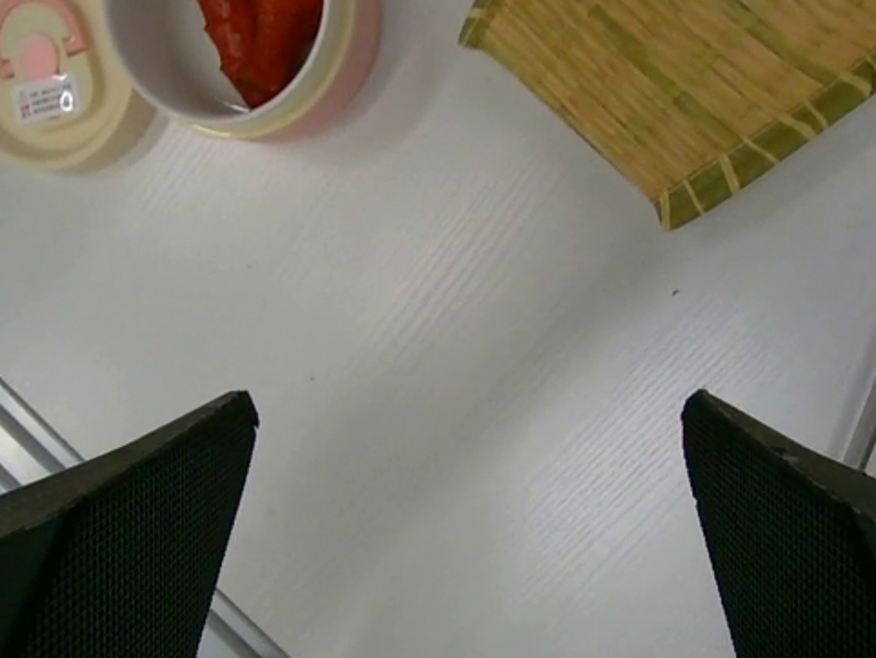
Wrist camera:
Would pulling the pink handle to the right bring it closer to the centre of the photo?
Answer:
yes
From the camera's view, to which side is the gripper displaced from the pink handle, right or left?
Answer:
right
